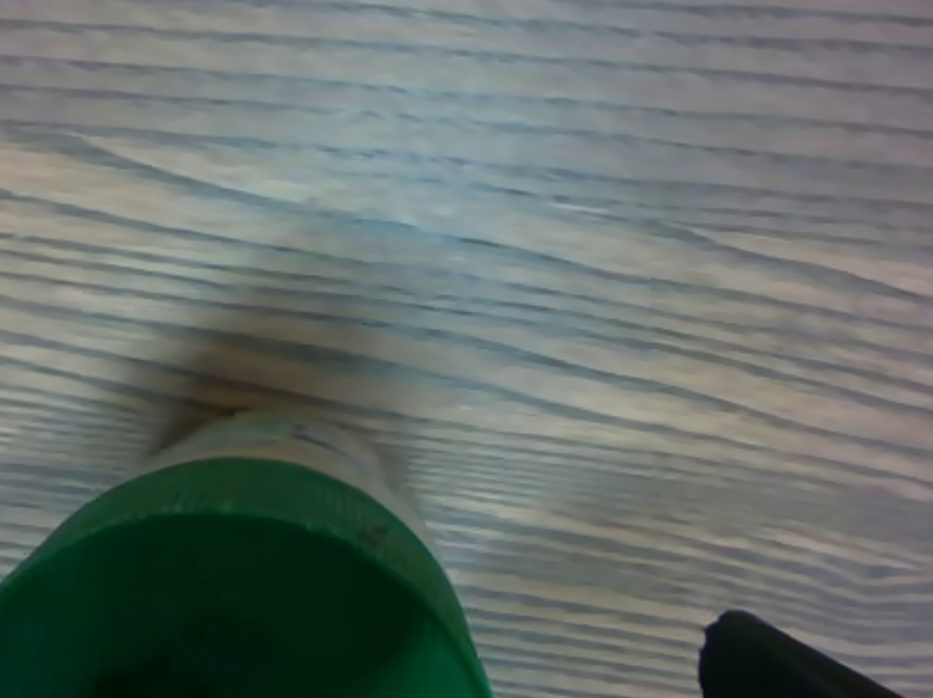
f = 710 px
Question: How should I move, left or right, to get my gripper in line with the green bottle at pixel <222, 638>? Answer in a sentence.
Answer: The side of the gripper that the green bottle at pixel <222, 638> is on is the left.

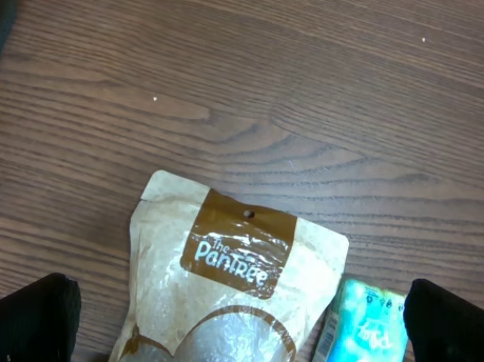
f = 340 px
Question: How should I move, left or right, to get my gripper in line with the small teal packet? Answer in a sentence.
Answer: The side of the gripper that the small teal packet is on is the right.

